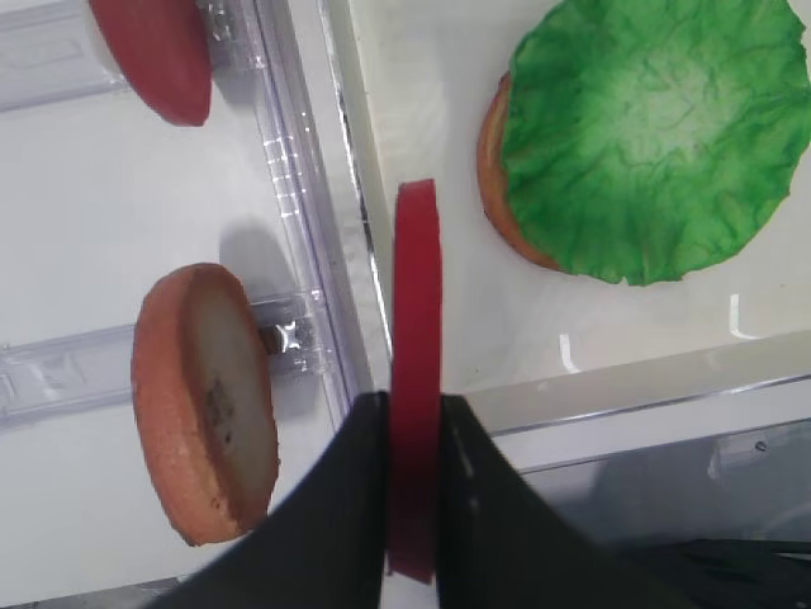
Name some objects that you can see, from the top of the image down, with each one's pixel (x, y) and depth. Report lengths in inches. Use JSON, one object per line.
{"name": "green toy lettuce", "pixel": [645, 142], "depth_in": 9.3}
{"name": "brown toy bun", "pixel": [492, 178], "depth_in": 9.7}
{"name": "white tray", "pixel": [102, 198], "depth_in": 10.0}
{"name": "white tray", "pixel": [526, 344], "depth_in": 11.1}
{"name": "brown toy bun", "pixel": [202, 393], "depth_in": 7.3}

